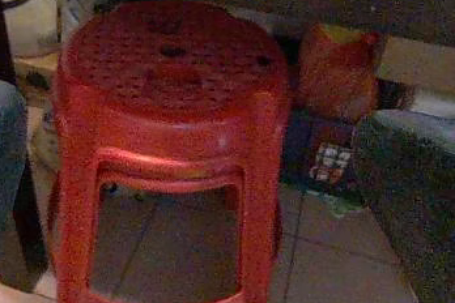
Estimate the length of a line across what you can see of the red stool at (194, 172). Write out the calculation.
Actual size ≈ 26.5 cm
Opposite edges: (62, 168), (276, 176)
Size in the image = sqrt((276 - 62)^2 + (176 - 168)^2) = 214 px
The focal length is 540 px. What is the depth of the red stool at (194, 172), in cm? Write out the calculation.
Distance from the camera = focal length * actual size / size in the image = 540 * 26.5 / 214 = 66.9 cm
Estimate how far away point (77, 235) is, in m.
0.70
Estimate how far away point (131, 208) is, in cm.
103.6
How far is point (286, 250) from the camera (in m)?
0.98
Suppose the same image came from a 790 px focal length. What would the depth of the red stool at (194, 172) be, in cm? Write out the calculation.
Distance from the camera = focal length * actual size / size in the image = 790 * 26.5 / 214 = 97.8 cm
